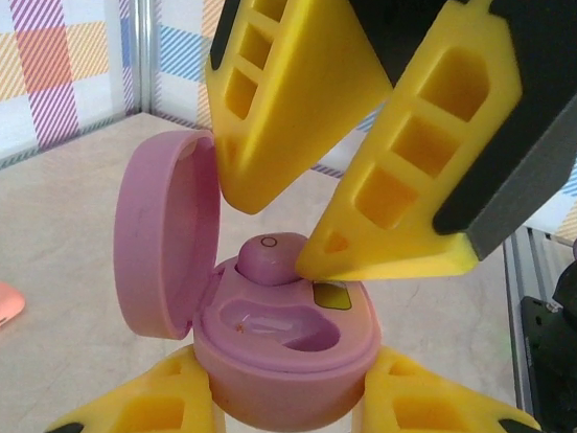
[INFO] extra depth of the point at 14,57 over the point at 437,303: 3in.
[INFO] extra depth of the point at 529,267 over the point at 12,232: 5in.
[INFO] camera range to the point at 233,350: 3in.
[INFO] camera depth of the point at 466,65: 3in.
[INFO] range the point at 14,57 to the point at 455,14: 27in.
